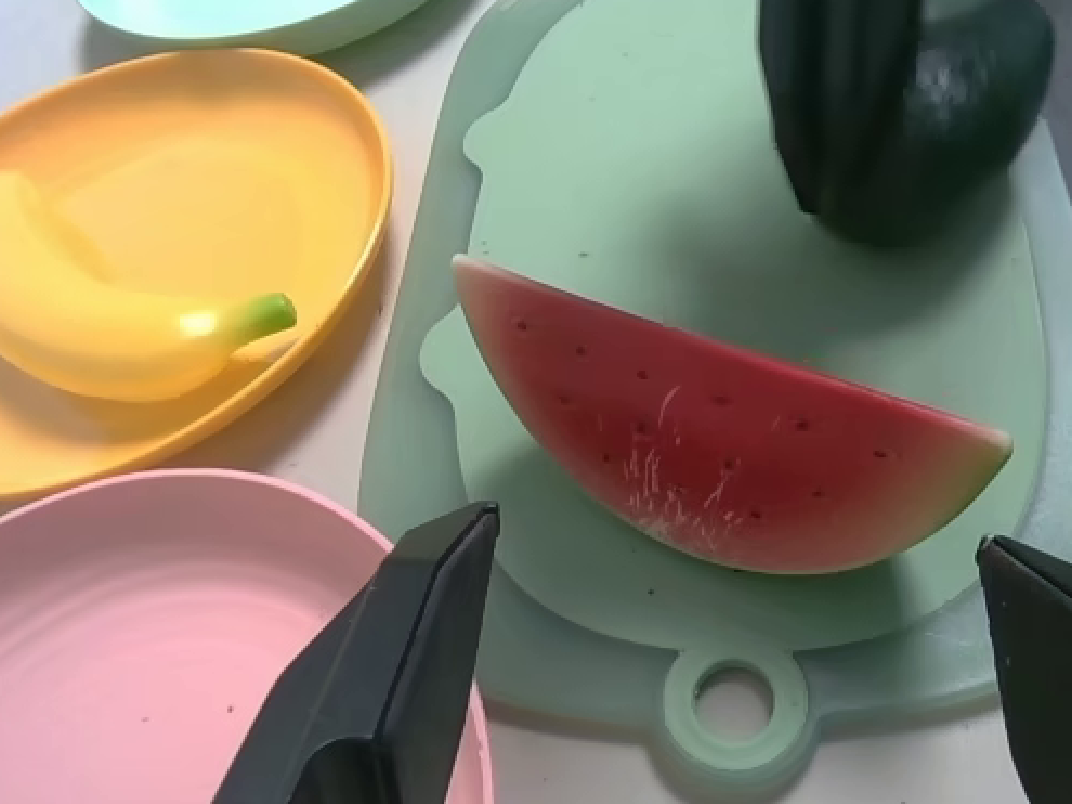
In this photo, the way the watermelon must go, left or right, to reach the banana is left.
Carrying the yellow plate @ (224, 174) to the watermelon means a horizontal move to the right in the frame.
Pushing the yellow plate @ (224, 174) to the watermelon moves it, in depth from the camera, closer
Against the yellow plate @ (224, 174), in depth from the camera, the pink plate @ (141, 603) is closer.
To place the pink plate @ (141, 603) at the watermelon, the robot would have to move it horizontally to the right in the image.
